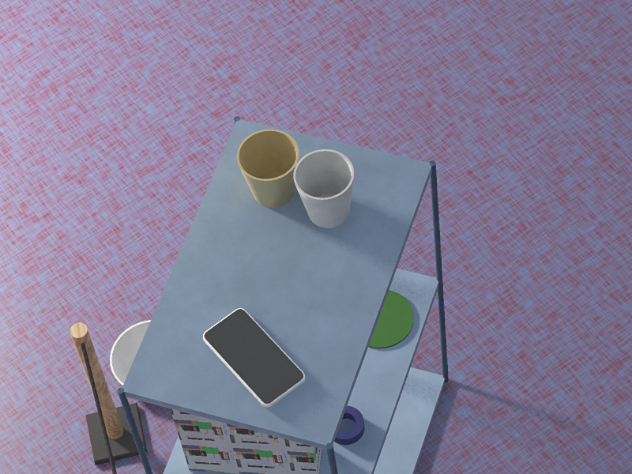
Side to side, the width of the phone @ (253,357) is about 0.07 m.
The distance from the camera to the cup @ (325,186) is 2.86 m.
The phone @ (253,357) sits 2.73 m from the camera.
